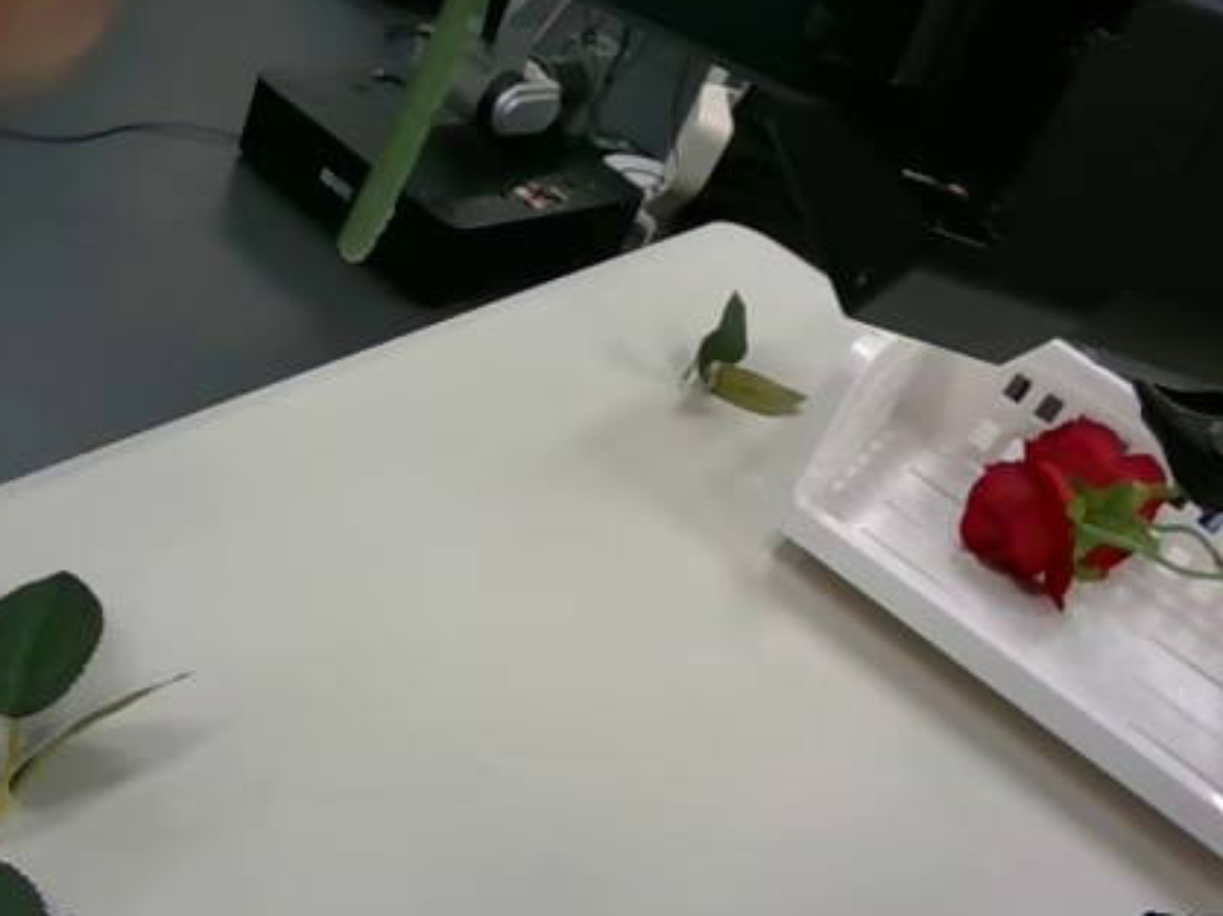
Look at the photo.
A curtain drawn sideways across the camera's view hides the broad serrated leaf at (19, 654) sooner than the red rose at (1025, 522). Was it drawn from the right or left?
Left.
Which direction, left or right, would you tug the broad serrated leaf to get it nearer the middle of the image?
Right.
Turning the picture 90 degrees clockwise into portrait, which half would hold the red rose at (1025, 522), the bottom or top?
Bottom.
